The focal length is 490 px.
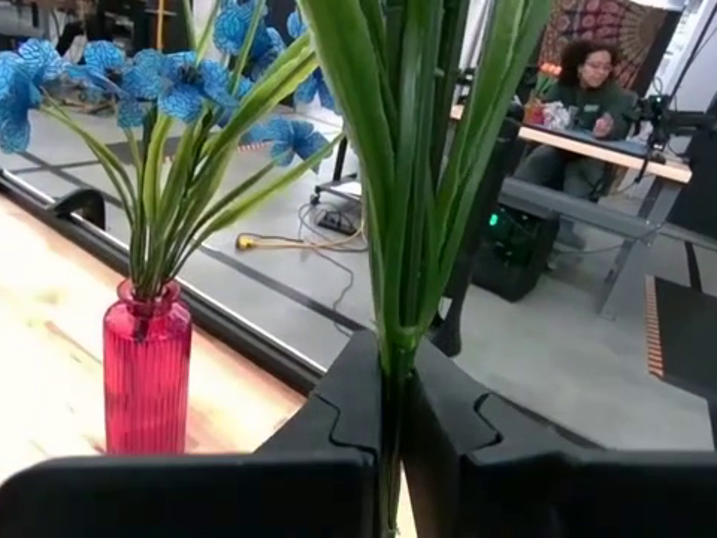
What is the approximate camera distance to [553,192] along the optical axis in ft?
9.233

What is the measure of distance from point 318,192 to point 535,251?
1.959 meters

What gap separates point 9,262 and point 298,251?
8.569 feet

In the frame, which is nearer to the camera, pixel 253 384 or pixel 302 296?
pixel 253 384

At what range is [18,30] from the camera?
4580mm

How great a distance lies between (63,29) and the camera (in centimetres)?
470.1

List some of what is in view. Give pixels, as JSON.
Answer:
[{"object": "person", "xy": [587, 75]}]

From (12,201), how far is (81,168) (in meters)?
3.181

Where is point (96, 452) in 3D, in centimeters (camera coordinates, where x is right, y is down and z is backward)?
(-18.0, 12.6, -32.3)

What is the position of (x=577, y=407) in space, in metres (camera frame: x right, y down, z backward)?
(0.862, 0.546, -1.927)

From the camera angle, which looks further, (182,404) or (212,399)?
(212,399)

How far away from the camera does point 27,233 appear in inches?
22.17

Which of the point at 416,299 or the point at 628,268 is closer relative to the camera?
the point at 416,299

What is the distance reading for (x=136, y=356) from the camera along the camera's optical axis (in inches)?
10.91

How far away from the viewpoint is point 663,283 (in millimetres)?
3478

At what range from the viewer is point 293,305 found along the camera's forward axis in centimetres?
249.7

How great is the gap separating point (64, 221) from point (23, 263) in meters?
0.090

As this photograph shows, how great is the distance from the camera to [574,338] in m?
2.457
